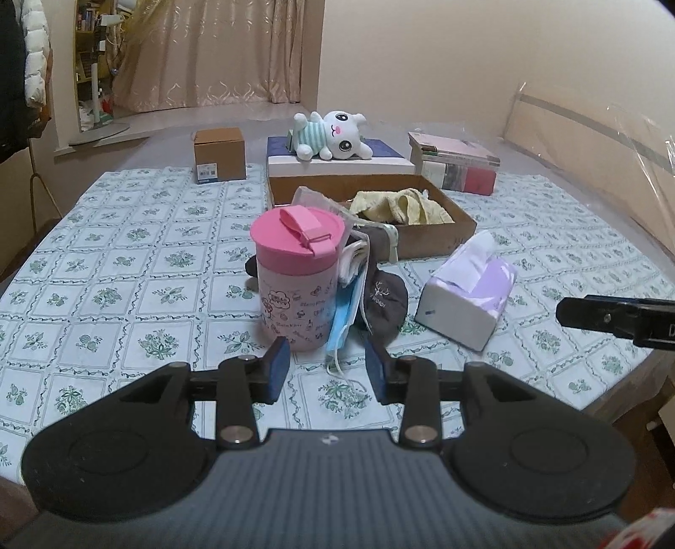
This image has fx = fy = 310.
In terms of distance from the camera, does the small cardboard box @ <218, 153> exceed the pink cup @ <296, 278>?
Answer: yep
In terms of distance from the camera, does the blue face mask @ <341, 324> exceed point <467, 98>?
Answer: nope
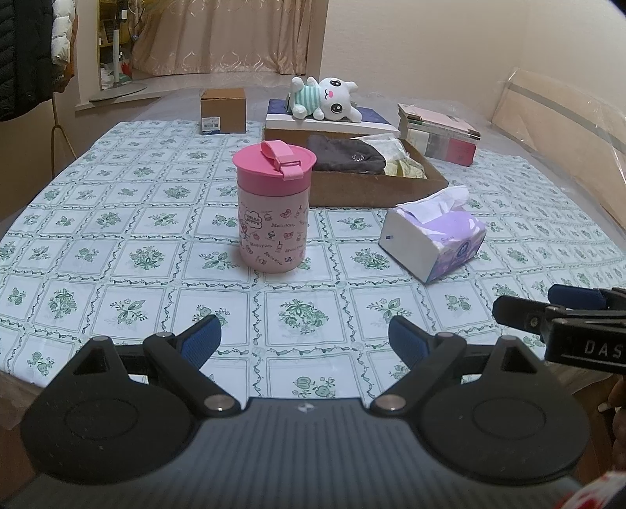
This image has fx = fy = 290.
In terms of distance from the camera, does point <374, 113> exceed the purple tissue pack @ <434, 235>?
Answer: yep
In terms of distance from the camera, does point <131, 156> exceed the pink lidded cup @ <274, 212>?
Answer: yep
